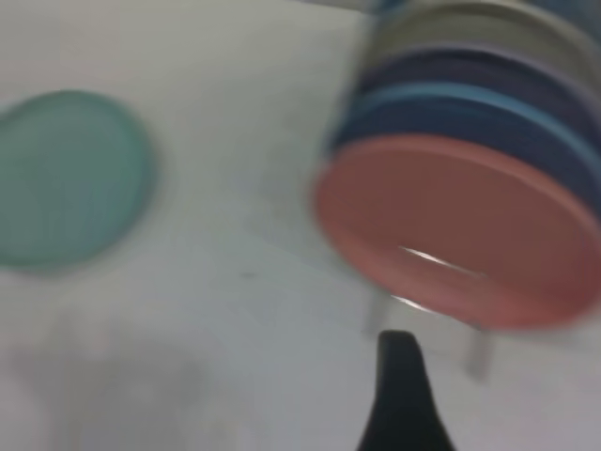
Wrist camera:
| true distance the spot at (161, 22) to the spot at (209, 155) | 0.201 meters |
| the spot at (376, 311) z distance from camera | 0.474 meters |
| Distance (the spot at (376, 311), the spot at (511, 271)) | 0.112 meters |
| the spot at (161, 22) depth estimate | 0.661 meters |
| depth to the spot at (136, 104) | 0.608 meters |
